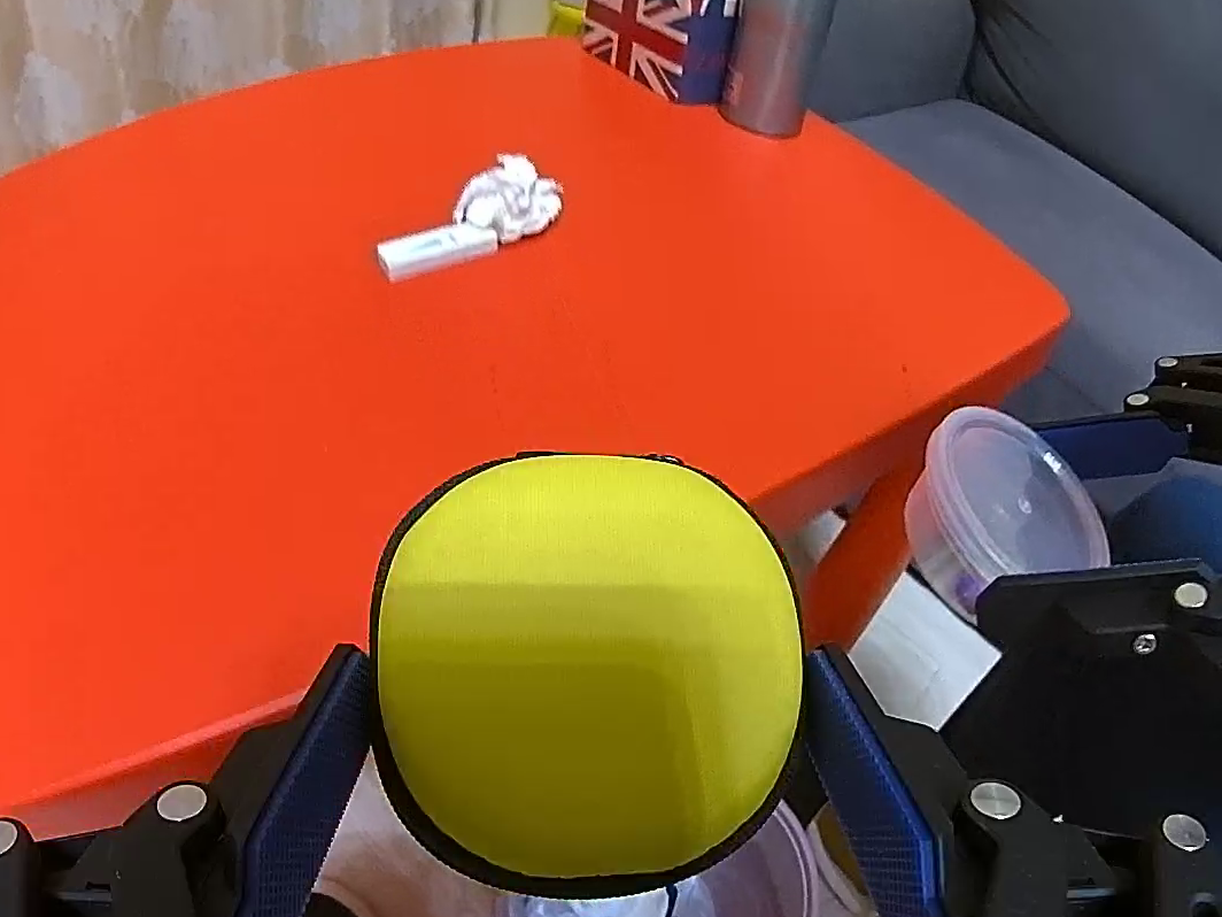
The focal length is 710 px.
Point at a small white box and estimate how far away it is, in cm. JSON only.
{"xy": [434, 252], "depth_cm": 31.6}
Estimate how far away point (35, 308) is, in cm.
28.3
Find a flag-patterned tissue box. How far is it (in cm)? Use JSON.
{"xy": [655, 17], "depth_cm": 46.5}
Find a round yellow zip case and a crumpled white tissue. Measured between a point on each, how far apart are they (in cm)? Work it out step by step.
Round yellow zip case: pixel (587, 668), depth ~ 10.2 cm
Crumpled white tissue: pixel (509, 195), depth ~ 31.8 cm
Difference in the image plane ~ 16.9 cm
Depth difference = 31.8 - 10.2 = 21.6 cm
Distance = sqrt(difference in the image plane**2 + depth difference**2) = sqrt(16.9**2 + 21.6**2) = 27.4 cm
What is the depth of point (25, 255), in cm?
31.4
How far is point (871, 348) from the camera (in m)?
0.316
